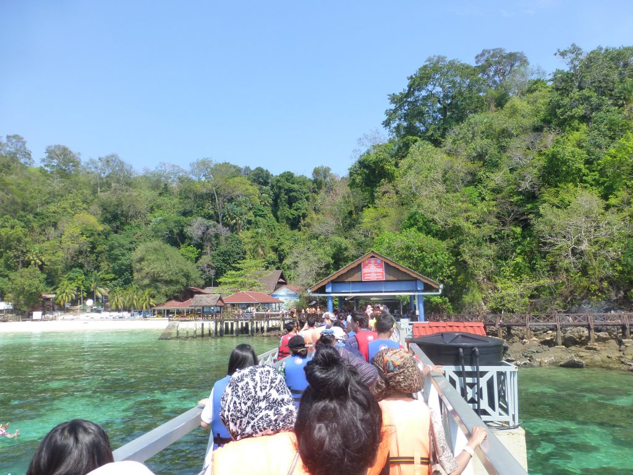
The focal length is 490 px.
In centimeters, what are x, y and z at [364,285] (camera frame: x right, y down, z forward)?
(220, 220, 2234)

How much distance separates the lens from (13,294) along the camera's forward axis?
6128cm

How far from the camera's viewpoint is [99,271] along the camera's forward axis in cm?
7012

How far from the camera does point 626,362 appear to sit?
1991cm

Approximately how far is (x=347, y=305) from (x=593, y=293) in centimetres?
2015

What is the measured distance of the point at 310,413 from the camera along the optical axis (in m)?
2.14

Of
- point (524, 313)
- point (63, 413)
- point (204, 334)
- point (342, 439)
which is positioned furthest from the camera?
point (204, 334)

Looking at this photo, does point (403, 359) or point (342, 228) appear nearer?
point (403, 359)

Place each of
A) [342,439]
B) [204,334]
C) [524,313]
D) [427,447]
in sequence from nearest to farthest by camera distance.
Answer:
[342,439], [427,447], [524,313], [204,334]

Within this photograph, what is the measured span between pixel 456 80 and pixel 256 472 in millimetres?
49396

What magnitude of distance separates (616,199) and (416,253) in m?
11.4

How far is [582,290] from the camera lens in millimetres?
27078

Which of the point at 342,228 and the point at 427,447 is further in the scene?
the point at 342,228

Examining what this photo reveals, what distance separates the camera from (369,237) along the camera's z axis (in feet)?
132

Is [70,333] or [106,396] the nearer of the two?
[106,396]

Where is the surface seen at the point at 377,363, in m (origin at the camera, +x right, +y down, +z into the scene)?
(0.37, 0.76, 2.93)

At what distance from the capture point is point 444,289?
3147cm

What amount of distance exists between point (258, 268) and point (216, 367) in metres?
39.0

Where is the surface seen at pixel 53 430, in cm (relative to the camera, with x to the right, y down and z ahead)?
(-112, 82, 207)

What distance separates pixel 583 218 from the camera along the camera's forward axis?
1041 inches

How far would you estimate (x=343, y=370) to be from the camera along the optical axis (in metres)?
2.24

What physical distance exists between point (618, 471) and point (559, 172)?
80.7ft

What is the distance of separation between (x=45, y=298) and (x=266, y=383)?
70.8 metres
